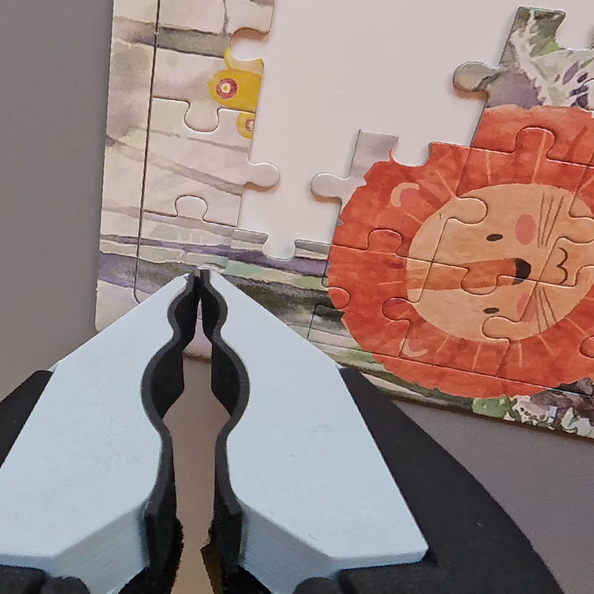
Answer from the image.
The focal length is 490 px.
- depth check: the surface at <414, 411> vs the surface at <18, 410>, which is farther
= surface at <414, 411>
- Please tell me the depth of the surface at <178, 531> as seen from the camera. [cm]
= 20.1
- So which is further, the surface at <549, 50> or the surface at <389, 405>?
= surface at <549, 50>
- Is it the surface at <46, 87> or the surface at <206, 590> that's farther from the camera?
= surface at <206, 590>
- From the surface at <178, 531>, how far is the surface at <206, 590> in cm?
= 3.8
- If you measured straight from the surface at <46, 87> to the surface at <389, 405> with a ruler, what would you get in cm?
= 13.5
